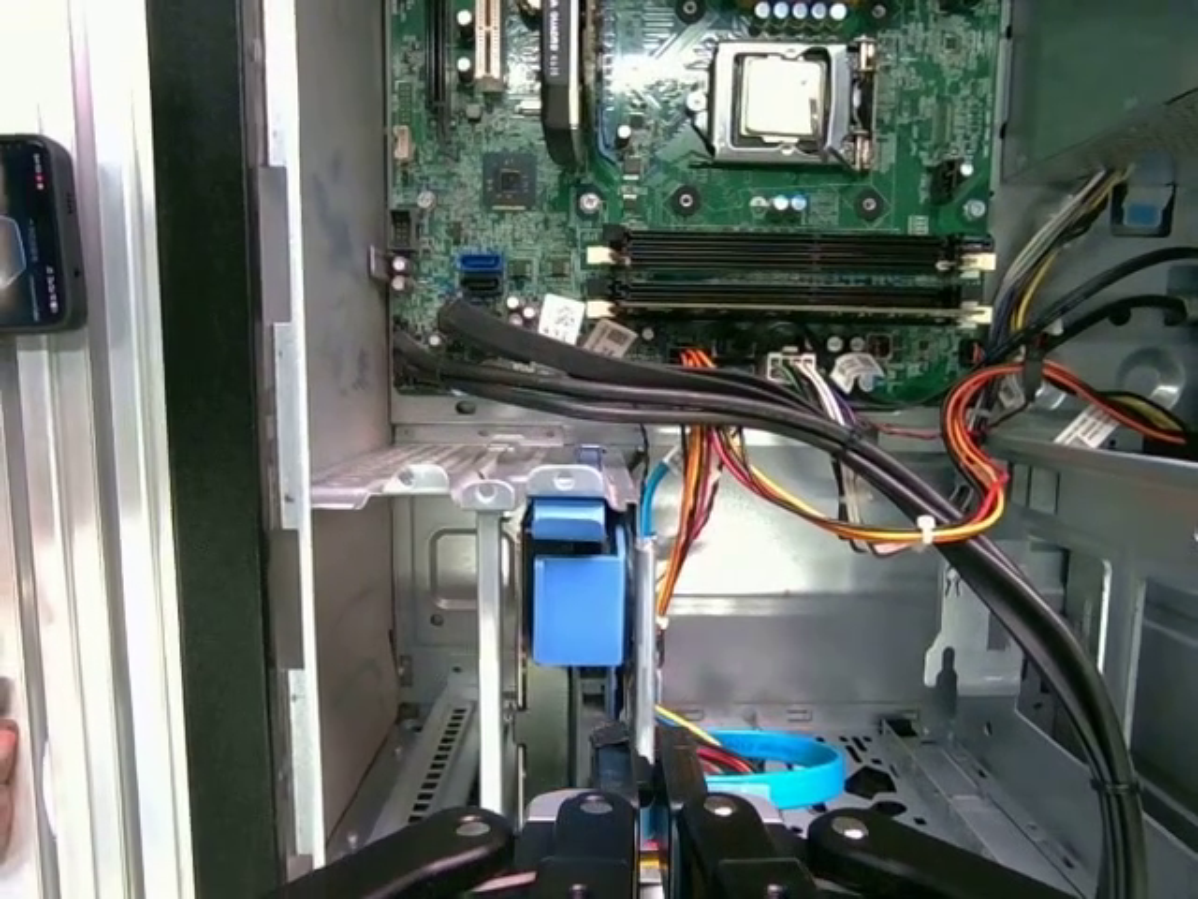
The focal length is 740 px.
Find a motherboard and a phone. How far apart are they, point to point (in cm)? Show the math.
Motherboard: pixel (646, 178), depth ≈ 29.7 cm
Phone: pixel (43, 300), depth ≈ 30.4 cm
Offset in the image plane ≈ 25.4 cm
Depth offset = 30.4 - 29.7 = 0.7 cm
Total distance = √(offset in the image plane² + depth offset²) = √(25.4² + 0.7²) = 25.4 cm
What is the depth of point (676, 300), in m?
0.296
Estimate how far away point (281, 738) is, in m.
0.163
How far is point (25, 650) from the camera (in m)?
0.337
